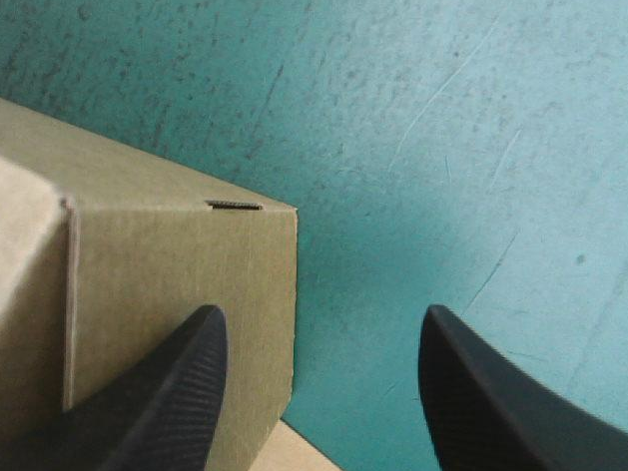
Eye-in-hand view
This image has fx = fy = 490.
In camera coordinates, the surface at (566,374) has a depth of 9.6 inches.
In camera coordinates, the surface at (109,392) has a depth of 3.2 inches.
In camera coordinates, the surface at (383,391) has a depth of 10.3 inches.
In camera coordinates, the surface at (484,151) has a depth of 9.5 inches.
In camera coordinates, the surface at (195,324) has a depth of 4.2 inches.
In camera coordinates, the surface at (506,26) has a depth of 9.3 inches.
